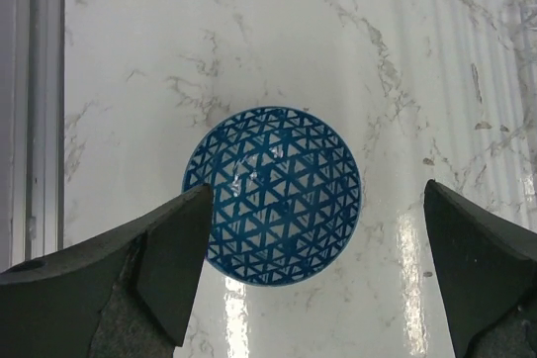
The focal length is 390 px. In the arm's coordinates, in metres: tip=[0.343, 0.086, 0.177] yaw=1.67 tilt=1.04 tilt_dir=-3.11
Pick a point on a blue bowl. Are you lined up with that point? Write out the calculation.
Blue bowl: at (282, 174)
Going straight down, the gripper lands at: (296, 197)
Offset right in the picture ≈ -0.011 m
Offset up in the picture ≈ 0.018 m
Picture right, in the arm's axes = (cos(yaw), sin(yaw)) = (cos(1.67), sin(1.67)) = (-0.099, 0.995)
Picture up, in the arm's axes = (-sin(yaw), cos(yaw)) = (-0.995, -0.099)
Move = offset right × picture right + offset up × picture up = -0.011 × (-0.099, 0.995) + 0.018 × (-0.995, -0.099) = (-0.017, -0.013) m
Goal = tip + move = (0.343, 0.086) + (-0.017, -0.013) = (0.326, 0.073) m
Length of the move = √((-0.017)² + (-0.013)²) = 0.021 m
Lined up (within 0.02 m)? 0.021 ≥ 0.02, so no
